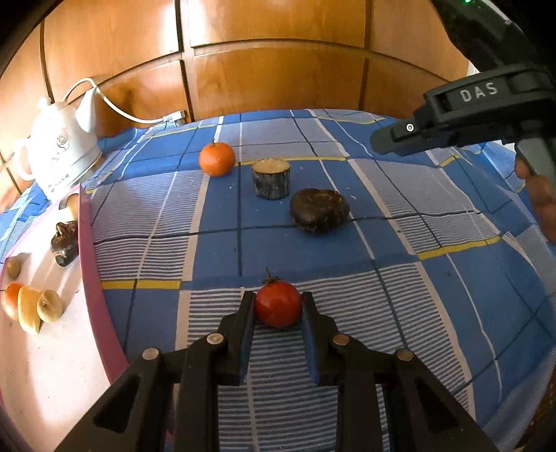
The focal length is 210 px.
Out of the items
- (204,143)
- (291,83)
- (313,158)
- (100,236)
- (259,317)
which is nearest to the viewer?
(259,317)

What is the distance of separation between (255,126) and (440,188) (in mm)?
300

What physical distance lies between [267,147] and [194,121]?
10.10 inches

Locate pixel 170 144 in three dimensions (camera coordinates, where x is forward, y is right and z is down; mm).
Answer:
(285, -168, -155)

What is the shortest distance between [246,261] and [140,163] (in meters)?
0.238

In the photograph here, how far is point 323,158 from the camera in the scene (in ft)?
0.801

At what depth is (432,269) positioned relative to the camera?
5.38 inches

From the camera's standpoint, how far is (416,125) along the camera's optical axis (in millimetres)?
96

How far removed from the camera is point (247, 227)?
0.168 meters

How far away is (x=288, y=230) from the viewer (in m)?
0.166

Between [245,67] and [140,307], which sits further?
[245,67]

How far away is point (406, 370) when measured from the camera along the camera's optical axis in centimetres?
5.2

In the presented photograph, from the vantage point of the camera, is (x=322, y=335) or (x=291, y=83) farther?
(x=291, y=83)

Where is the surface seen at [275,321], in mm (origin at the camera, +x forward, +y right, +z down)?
(104, -1, 40)

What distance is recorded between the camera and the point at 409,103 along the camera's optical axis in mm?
392

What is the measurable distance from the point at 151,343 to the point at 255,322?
0.066 meters

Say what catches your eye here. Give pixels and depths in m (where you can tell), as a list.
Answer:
- small red fruit (278, 305): 0.102 m
- white kettle (61, 153)
- blue checked cloth (400, 313): 0.116 m

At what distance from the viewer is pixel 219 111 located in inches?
15.12
